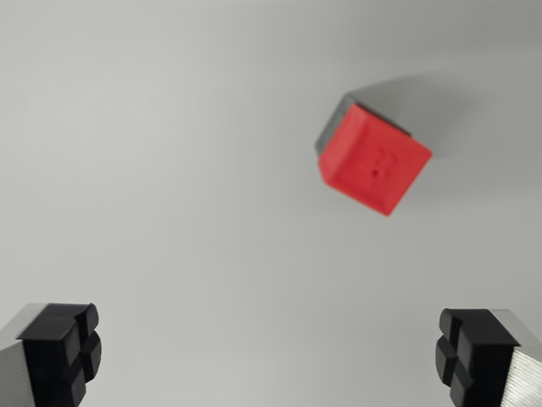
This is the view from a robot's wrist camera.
The distance from the camera to the red cube at (375,164) is thirty centimetres.
Between the spot at pixel (1,62) and the spot at pixel (317,321), the one more in the foreground is the spot at pixel (1,62).
The z-distance from the camera to the spot at pixel (73,265) is forty-four centimetres.
The camera is separated from the spot at pixel (383,100) by thirty-eight centimetres.
The spot at pixel (506,173) and the spot at pixel (257,97) sit about twenty-four centimetres from each other.
Along the camera's viewing axis, the spot at pixel (273,270) is forty-four centimetres out.
The 3D distance between the spot at pixel (1,62) and the red cube at (375,164) comes to thirty-three centimetres.
